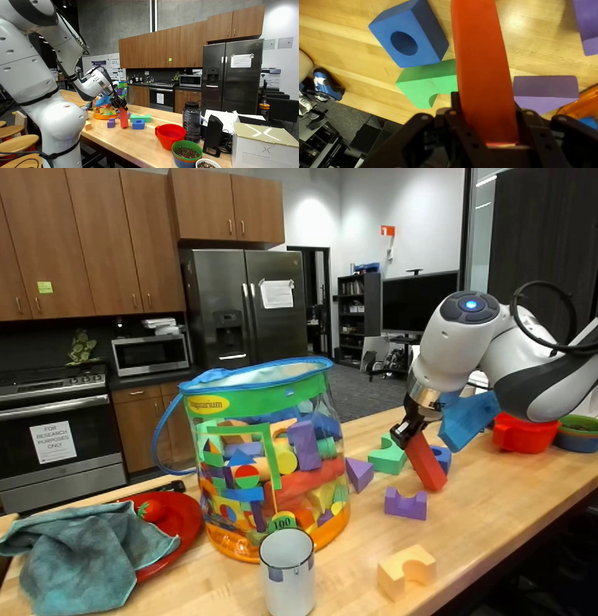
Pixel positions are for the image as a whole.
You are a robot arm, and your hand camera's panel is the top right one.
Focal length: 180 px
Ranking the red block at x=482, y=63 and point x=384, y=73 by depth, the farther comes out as point x=384, y=73.
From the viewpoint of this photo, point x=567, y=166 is 7 cm away.
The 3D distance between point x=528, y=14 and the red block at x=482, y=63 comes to 10 cm.
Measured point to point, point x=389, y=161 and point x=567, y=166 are 7 cm apart.
